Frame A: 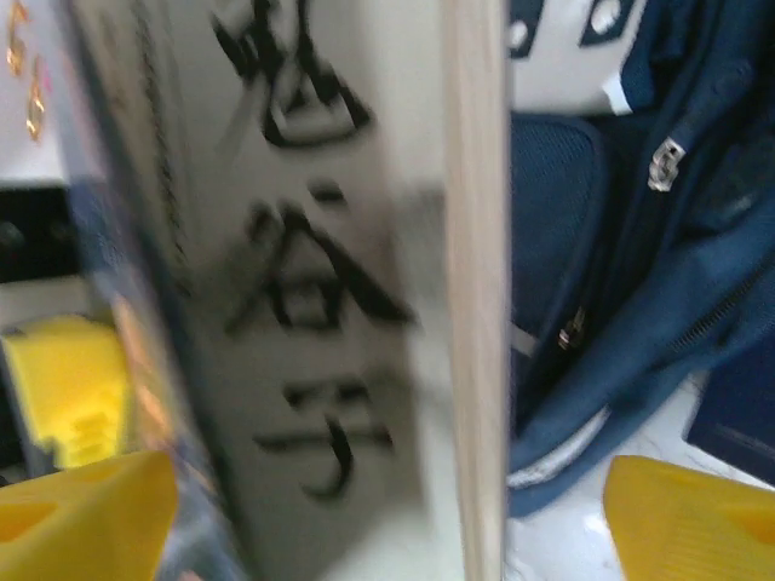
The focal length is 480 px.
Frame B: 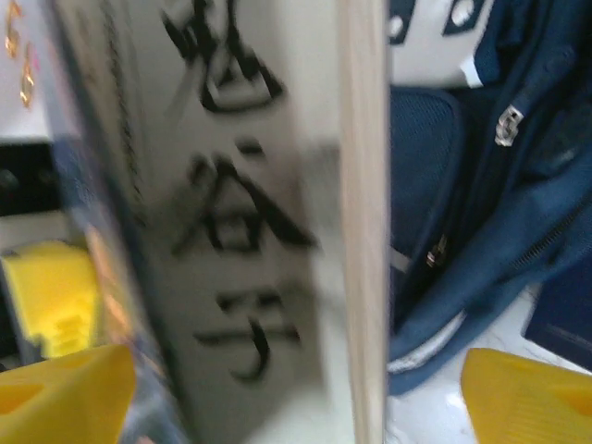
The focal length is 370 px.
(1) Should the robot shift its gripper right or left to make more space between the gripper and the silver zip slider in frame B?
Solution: Left.
